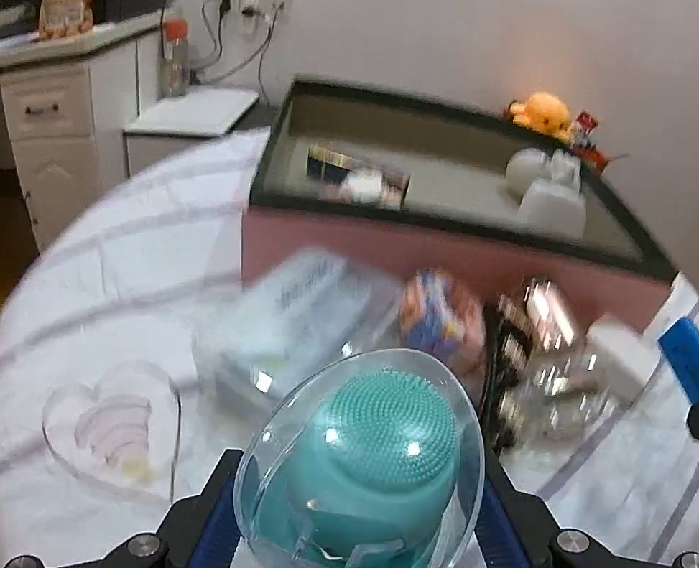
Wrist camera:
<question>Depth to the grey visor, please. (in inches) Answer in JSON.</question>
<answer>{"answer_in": null}</answer>
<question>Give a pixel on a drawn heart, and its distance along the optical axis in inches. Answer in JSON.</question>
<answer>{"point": [111, 427], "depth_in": 6.2}</answer>
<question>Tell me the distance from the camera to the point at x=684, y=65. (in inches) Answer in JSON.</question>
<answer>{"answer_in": 43.4}</answer>
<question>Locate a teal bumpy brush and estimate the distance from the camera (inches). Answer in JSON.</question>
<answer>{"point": [364, 481], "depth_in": 3.5}</answer>
